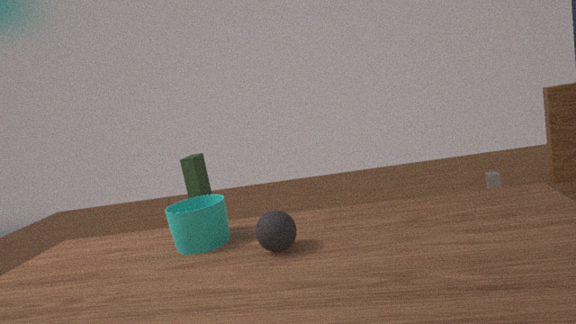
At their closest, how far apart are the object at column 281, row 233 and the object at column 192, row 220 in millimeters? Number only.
92
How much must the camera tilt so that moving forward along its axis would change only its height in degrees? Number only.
80
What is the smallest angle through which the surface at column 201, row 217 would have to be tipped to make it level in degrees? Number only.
89
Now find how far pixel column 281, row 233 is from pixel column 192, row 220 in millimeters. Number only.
174
